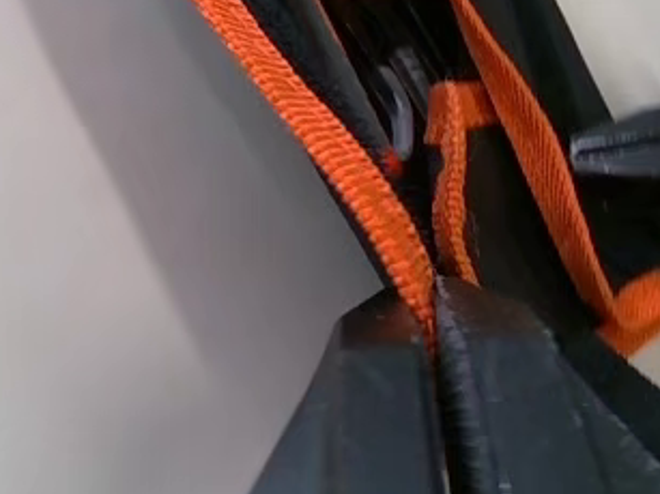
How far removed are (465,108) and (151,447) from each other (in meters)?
0.093

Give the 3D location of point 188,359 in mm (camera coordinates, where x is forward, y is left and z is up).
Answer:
(118, 20, -16)

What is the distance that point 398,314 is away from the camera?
9.0 cm

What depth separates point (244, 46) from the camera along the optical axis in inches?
4.63

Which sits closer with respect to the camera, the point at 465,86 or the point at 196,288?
the point at 196,288

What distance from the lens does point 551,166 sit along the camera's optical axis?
17.0 cm

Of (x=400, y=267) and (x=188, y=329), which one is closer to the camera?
(x=400, y=267)

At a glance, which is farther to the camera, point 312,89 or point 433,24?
point 433,24

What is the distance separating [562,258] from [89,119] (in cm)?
9.5

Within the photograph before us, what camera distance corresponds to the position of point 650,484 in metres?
0.064

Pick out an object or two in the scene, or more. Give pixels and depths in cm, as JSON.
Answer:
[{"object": "tweezers", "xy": [403, 123], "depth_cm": 15.7}]

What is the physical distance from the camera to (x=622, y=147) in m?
0.186

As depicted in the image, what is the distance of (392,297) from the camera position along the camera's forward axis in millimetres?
98

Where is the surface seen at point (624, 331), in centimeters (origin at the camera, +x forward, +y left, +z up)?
(16.9, -5.9, -1.7)

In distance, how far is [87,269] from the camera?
117 mm

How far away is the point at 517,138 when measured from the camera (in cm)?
17.1

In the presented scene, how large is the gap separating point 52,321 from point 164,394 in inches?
0.69
